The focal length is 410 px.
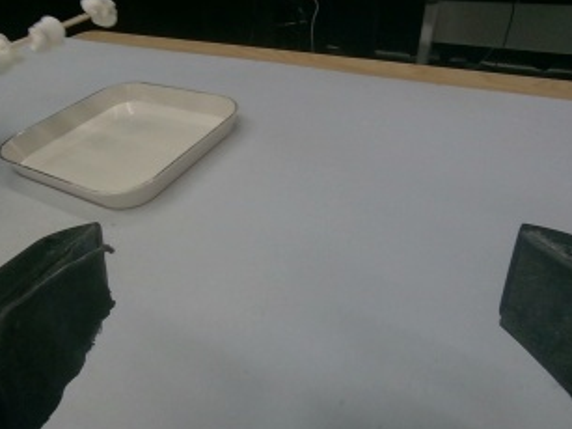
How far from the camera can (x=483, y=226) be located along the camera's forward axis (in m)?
0.237

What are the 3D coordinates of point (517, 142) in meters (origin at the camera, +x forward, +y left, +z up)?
(0.304, -0.168, 0.052)

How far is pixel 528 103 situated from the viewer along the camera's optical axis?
0.349 m

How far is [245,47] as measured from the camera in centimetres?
56.1

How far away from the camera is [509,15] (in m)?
1.442

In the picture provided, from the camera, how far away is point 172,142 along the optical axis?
32.5 cm

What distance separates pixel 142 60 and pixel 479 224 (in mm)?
426

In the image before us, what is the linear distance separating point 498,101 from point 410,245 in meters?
0.205

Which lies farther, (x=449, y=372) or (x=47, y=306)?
(x=449, y=372)

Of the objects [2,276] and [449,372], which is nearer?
[2,276]

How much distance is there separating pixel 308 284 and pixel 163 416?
91 millimetres

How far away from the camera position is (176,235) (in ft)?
0.792

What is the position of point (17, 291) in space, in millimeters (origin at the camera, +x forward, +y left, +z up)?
(59, 41, -12)

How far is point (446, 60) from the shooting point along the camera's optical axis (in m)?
1.703

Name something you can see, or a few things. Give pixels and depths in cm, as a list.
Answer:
- tray [120, 144]: 32.8 cm

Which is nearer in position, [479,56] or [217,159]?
[217,159]

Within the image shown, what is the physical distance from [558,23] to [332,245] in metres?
1.595

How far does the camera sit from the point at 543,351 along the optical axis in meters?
0.082
